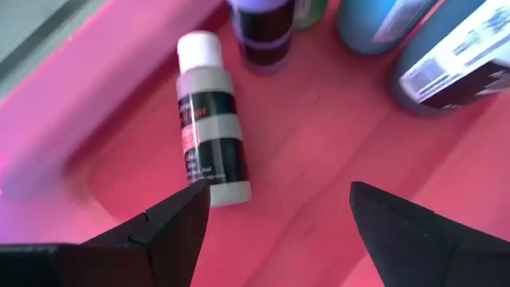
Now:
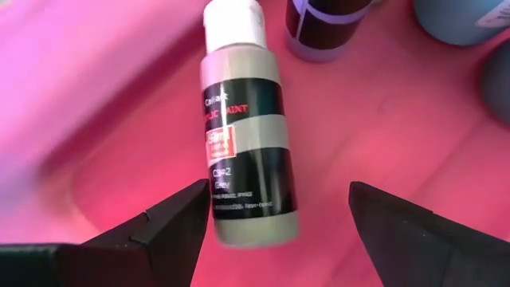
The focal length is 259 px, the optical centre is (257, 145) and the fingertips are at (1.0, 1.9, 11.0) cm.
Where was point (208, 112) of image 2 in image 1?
[181, 115]
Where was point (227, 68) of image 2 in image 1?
[194, 84]
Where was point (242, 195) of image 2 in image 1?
[205, 170]
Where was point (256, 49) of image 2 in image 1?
[215, 69]
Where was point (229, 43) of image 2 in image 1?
[195, 66]
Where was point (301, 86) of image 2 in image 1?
[253, 92]
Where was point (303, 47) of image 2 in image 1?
[251, 64]
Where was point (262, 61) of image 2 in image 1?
[219, 78]
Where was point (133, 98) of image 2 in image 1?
[130, 109]
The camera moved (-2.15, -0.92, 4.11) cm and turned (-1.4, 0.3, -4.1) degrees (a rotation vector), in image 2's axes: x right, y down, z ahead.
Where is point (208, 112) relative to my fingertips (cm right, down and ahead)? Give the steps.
Same point in image 1: (181, 115)
Lens distortion: small
With the camera's turn undone = (181, 115) rotated by (1.4, -0.3, 4.1) degrees = (182, 103)
Shift in x = 182 - 208 = -26 px
Pixels from centre = 182 - 257 = -75 px
Depth = (focal length · move right - pixels from centre · move ahead) / shift = (259 · (-2.15) - (-75) · 4.11) / (-26) = (-556.85 - (-308.25)) / (-26) = -248.6 / (-26) = 9.6 cm
Right of the camera = (x - centre x) · depth / focal length = (208 - 257) · 9.6 / 259 = -1.8 cm
Down from the camera = (y - centre y) · depth / focal length = (112 - 145) · 9.6 / 259 = -1.2 cm
Offset = (right, down, depth) - fingertips = (-1.8, -1.2, 9.6) - (1.0, 1.9, 11.0) = (-2.8, -3.1, -1.4) cm
Is that point where the fingertips would close? no
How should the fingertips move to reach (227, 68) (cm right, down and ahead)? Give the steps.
Same point in image 1: (194, 84)
Lens distortion: small
With the camera's turn undone = (194, 84) rotated by (1.4, -0.3, 4.1) degrees = (197, 73)
Shift in x = 197 - 227 = -30 px
Pixels from centre = 197 - 257 = -60 px
Depth = (focal length · move right - pixels from centre · move ahead) / shift = (259 · (-2.15) - (-60) · 4.11) / (-30) = (-556.85 - (-246.6)) / (-30) = -310.25 / (-30) = 10.3 cm
Right of the camera = (x - centre x) · depth / focal length = (227 - 257) · 10.3 / 259 = -1.2 cm
Down from the camera = (y - centre y) · depth / focal length = (68 - 145) · 10.3 / 259 = -3.1 cm
Offset = (right, down, depth) - fingertips = (-1.2, -3.1, 10.3) - (1.0, 1.9, 11.0) = (-2.2, -5.0, -0.7) cm
Is that point where the fingertips would close? no
